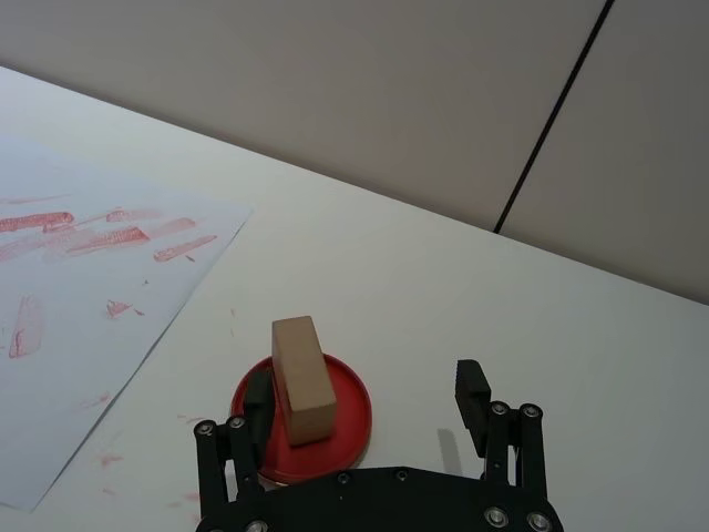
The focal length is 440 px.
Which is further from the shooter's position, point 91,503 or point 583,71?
point 583,71

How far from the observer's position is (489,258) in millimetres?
344

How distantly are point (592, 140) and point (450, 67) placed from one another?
0.122 m

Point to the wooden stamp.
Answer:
(304,378)

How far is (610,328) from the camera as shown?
320 mm

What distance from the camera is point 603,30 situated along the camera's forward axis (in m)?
0.292

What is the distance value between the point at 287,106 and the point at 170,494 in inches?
11.89

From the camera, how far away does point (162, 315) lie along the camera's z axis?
0.253m

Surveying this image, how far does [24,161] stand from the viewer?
1.009 feet

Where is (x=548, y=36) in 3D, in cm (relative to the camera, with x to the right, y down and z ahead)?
(13.4, -16.1, 30.1)

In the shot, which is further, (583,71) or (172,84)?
(172,84)

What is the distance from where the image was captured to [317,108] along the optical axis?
1.211 feet

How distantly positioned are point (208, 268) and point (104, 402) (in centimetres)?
9.8

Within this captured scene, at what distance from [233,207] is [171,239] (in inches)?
2.10

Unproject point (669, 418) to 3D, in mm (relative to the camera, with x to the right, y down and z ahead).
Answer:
(200, 98, 276)

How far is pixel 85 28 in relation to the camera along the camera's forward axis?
38.3 cm

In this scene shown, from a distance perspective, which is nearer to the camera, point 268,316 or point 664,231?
point 268,316

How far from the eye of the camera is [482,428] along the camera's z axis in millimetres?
153
